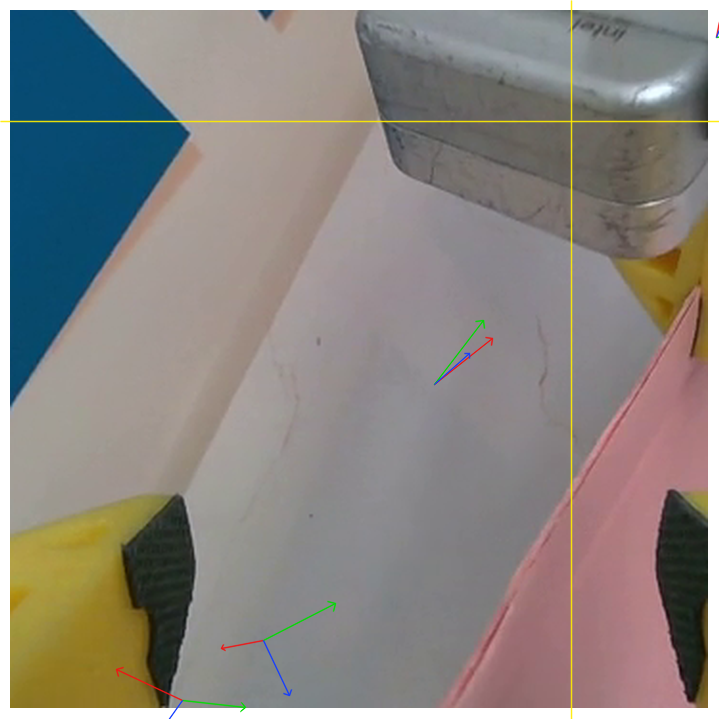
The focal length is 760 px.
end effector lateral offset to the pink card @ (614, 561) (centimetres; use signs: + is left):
-4
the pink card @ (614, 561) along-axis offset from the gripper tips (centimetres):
5
